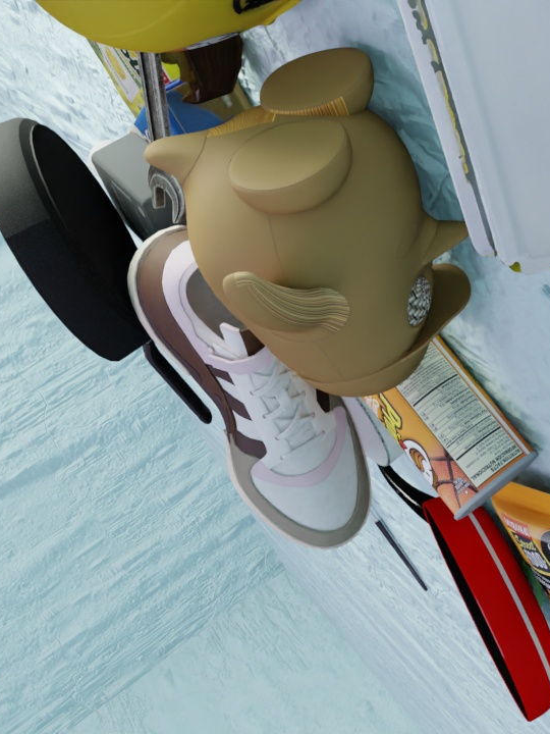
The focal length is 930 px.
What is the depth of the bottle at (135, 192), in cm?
81.0
